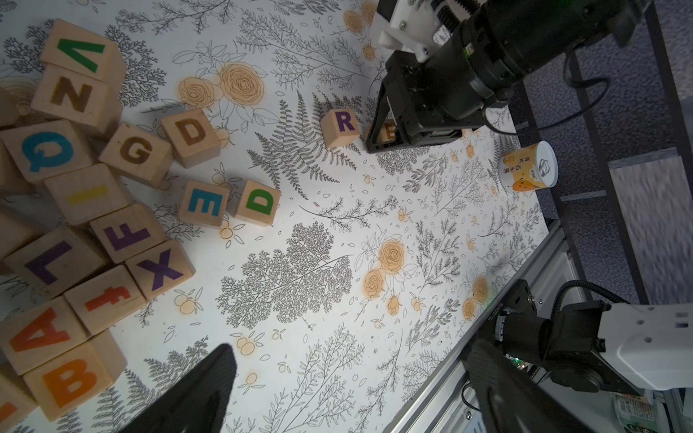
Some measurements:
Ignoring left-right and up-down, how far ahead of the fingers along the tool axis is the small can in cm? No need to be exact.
33 centimetres.

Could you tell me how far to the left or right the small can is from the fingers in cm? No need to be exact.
Right by 30 centimetres.

